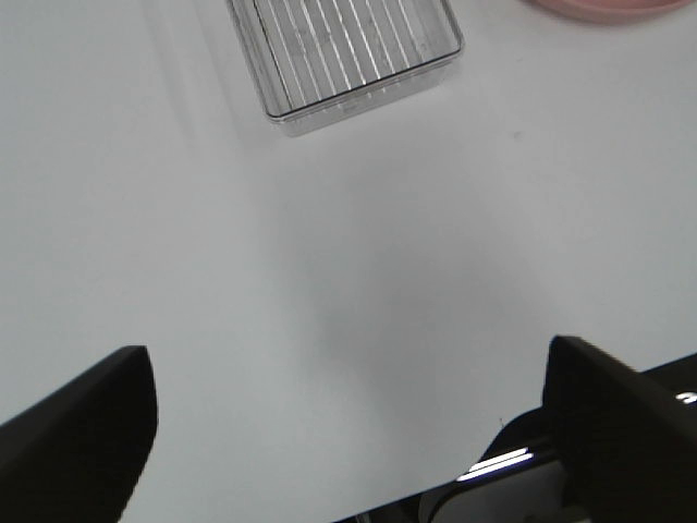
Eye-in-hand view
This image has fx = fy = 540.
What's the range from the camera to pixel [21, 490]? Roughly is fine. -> ~7 cm
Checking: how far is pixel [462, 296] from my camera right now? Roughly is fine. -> ~36 cm
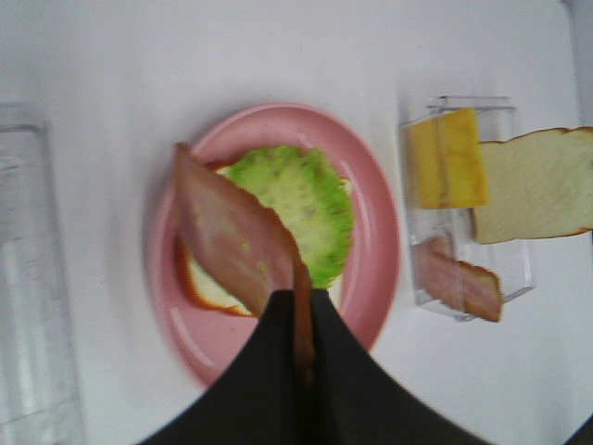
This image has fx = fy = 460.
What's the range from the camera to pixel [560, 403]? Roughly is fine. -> ~62 cm
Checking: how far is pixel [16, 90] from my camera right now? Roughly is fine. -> ~25 cm
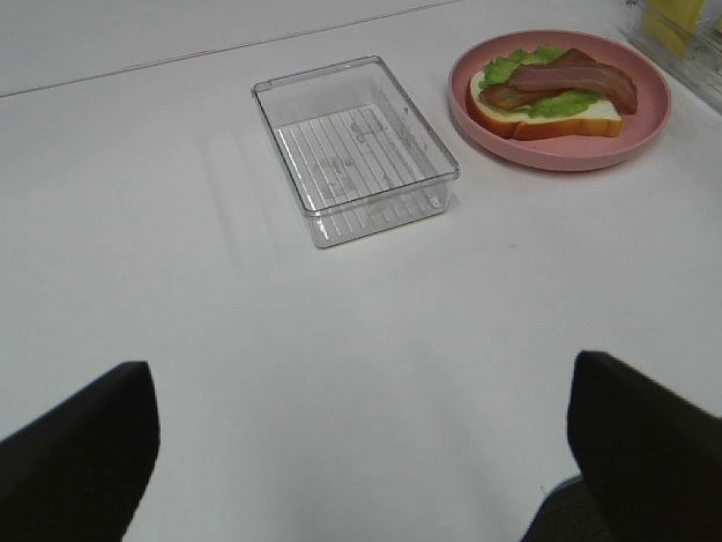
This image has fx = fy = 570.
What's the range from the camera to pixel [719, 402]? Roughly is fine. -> ~38 cm
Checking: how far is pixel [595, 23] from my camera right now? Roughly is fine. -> ~68 cm
